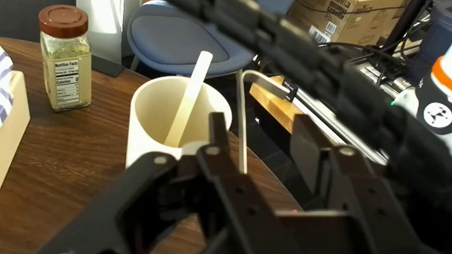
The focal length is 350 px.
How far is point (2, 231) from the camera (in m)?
0.279
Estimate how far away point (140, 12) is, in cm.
187.6
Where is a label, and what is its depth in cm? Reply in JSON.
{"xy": [67, 66], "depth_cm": 34.8}
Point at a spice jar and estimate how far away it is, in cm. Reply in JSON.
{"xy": [63, 19], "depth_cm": 33.0}
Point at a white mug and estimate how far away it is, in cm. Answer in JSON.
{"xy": [158, 96], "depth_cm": 29.8}
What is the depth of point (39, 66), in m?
0.438
